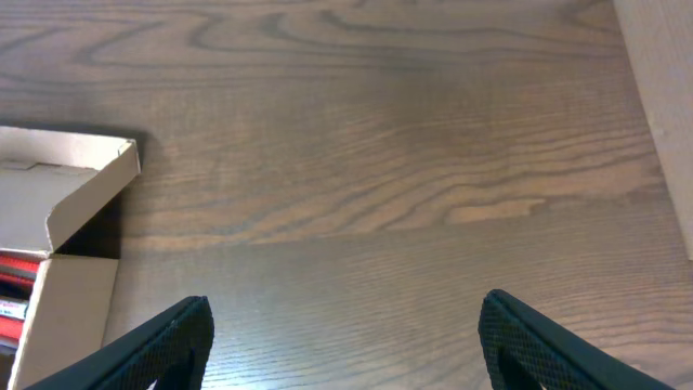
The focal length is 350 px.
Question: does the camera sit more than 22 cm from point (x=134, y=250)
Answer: yes

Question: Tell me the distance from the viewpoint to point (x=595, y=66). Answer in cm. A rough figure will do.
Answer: Looks like 45 cm.

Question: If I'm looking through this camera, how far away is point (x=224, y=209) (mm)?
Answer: It's 393 mm away.

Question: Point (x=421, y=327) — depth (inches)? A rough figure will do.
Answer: 15 in.

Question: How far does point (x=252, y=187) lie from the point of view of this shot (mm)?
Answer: About 399 mm from the camera.

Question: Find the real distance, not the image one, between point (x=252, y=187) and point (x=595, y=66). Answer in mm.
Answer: Estimated: 456 mm.

